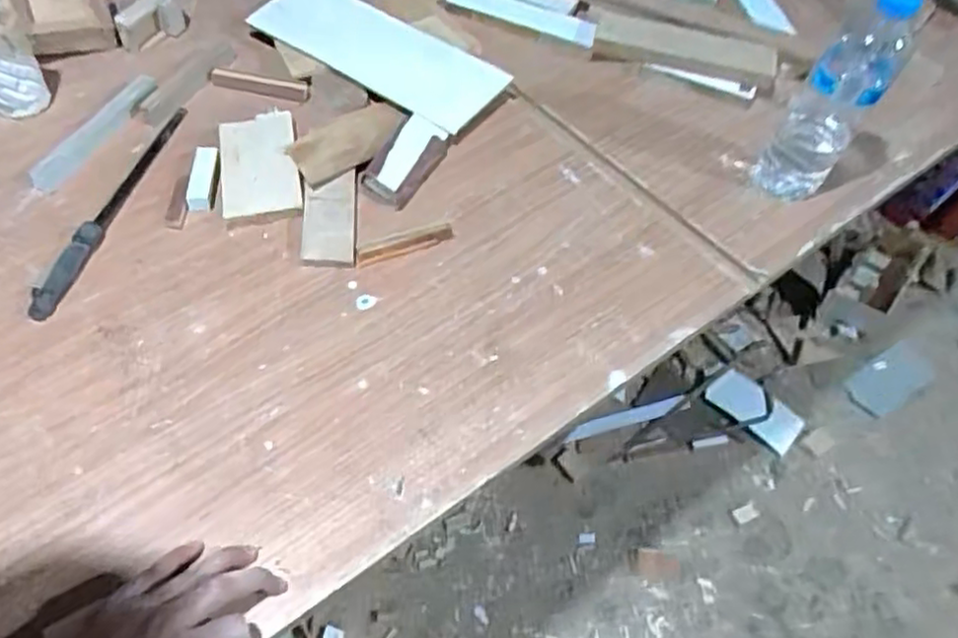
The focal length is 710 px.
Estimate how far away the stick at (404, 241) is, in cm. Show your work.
Edge pixels: (355, 257), (453, 230)
Physical size ≈ 10.0 cm
Size in the image = √((453 − 355)² + (257 − 230)²) = 102 px
Depth = focal length × physical size / size in the image = 710 × 10.0 / 102 = 69.6 cm
